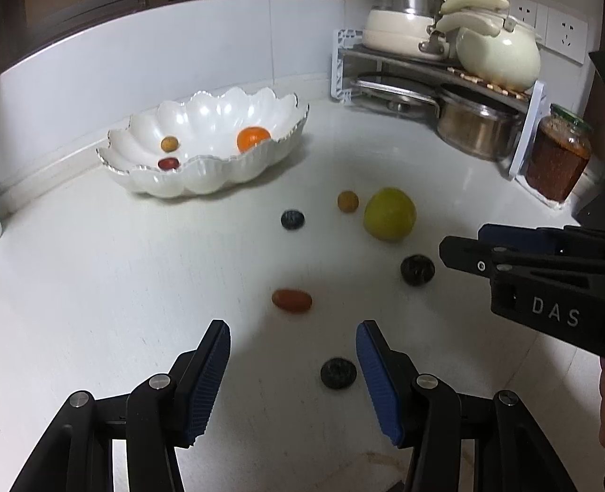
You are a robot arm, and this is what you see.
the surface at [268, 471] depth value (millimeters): 131
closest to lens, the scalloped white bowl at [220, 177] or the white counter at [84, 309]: white counter
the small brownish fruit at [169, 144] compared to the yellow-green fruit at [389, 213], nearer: yellow-green fruit
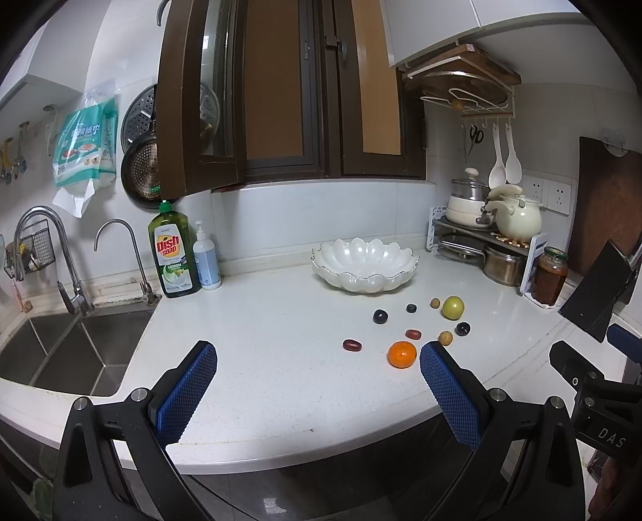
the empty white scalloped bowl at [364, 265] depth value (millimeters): 724
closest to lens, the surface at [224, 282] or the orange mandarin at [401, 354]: orange mandarin at [401, 354]
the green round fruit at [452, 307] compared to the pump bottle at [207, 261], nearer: green round fruit
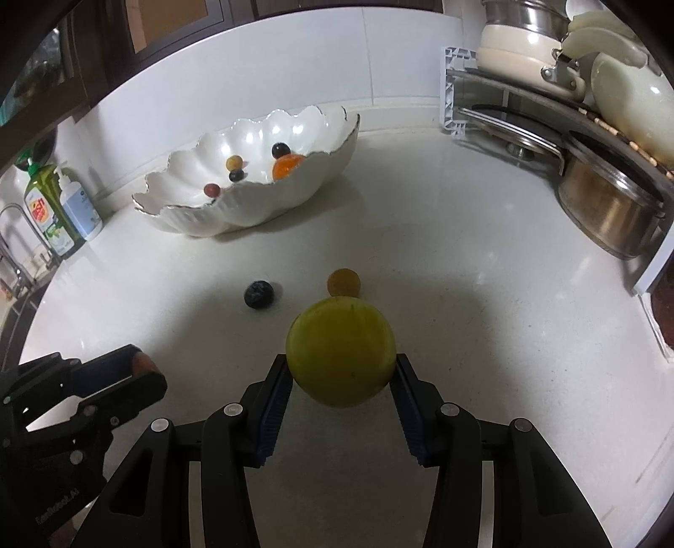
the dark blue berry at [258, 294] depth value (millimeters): 174
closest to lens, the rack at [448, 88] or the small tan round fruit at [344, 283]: small tan round fruit
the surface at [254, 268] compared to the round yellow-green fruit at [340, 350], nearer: round yellow-green fruit at [340, 350]
